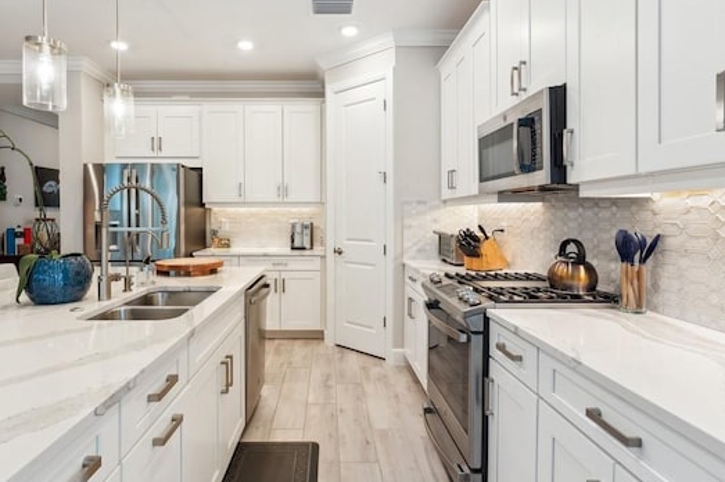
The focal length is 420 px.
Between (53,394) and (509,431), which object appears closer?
(53,394)

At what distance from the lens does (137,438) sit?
1045mm

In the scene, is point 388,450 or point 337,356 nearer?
point 388,450

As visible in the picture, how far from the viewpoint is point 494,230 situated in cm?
324

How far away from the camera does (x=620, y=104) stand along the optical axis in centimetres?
137

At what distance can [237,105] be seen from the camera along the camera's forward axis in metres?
4.47

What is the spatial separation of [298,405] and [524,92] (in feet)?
7.74

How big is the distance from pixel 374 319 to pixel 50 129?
5.49 metres

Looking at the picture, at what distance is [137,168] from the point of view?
3.99 metres

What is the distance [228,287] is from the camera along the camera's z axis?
2120 millimetres

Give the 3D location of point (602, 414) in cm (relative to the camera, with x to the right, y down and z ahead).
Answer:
(58, 42, 111)

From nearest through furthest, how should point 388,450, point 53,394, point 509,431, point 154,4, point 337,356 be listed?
point 53,394
point 509,431
point 388,450
point 154,4
point 337,356

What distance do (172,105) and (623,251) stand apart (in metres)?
4.39

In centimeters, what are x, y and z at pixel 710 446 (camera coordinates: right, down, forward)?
(59, 35, 79)

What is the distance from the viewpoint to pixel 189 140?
14.7 ft

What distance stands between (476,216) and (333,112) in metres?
1.67

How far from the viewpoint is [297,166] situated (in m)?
4.55

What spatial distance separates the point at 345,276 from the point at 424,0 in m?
2.40

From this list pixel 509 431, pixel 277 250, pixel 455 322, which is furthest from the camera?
pixel 277 250

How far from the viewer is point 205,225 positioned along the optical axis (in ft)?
15.5

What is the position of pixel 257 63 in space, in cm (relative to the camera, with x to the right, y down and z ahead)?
(-109, -184, 422)

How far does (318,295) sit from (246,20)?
8.72 feet

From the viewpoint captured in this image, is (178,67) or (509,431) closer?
(509,431)
